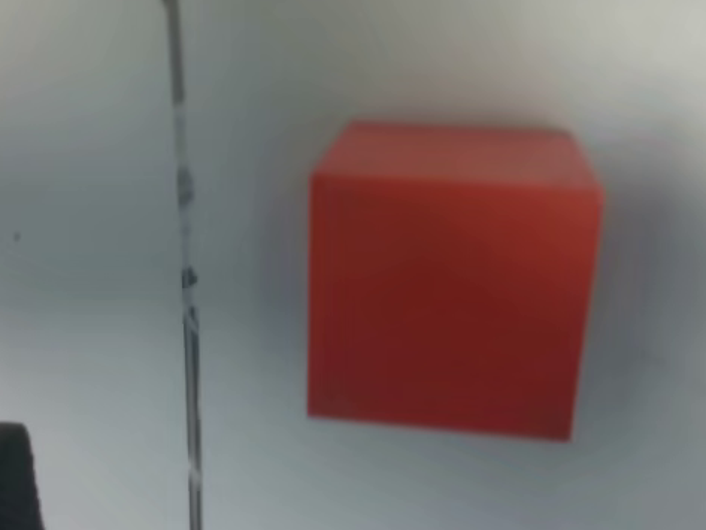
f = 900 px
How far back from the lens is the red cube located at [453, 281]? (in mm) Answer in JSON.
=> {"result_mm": 127}
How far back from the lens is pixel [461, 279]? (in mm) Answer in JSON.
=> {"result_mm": 126}
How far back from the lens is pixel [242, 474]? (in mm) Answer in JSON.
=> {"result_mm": 192}
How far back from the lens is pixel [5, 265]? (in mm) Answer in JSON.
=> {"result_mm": 179}
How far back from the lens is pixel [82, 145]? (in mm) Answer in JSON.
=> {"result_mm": 168}
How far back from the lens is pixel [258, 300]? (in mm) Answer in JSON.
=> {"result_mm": 177}
